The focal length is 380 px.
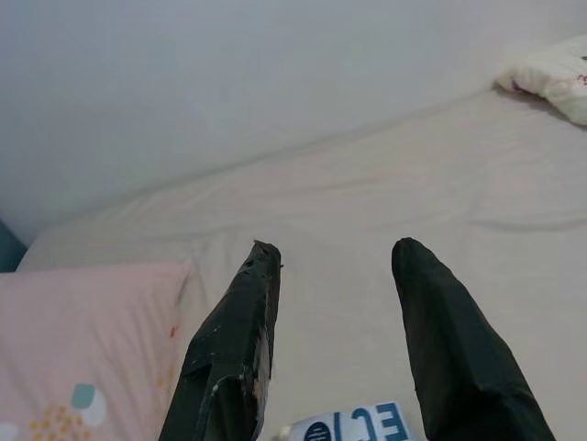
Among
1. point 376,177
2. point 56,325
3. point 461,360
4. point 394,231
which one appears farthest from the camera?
point 376,177

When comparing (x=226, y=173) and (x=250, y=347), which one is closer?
(x=250, y=347)

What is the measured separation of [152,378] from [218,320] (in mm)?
473

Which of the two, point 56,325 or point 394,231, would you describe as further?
point 394,231

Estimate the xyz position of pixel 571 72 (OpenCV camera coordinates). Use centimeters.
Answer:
(60.6, -32.7, 83.1)

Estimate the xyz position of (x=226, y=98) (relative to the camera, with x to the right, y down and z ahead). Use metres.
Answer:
(-0.154, -0.261, 0.809)

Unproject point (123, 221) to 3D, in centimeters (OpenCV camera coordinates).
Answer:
(-37.6, 0.4, 81.1)

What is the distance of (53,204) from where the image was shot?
83.0cm

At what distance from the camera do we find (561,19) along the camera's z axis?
94.5 cm

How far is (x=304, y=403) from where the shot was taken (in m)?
0.447

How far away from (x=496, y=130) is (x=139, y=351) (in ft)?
2.715

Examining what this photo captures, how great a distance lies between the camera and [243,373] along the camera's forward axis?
62 mm

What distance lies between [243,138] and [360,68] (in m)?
0.310

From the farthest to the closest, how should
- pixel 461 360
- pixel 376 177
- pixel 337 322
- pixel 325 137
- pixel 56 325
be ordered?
pixel 325 137 > pixel 376 177 > pixel 337 322 > pixel 56 325 > pixel 461 360

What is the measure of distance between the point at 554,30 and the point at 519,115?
28.6 cm

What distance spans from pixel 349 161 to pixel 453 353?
79.1 centimetres

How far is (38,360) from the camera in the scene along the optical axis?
0.405 metres

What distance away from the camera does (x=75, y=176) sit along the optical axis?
32.09 inches

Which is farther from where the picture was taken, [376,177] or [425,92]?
[425,92]

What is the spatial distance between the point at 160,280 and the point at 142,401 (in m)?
0.193

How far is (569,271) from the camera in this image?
52.7 cm

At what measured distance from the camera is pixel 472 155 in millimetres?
790

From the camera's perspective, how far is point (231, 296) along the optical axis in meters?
0.078
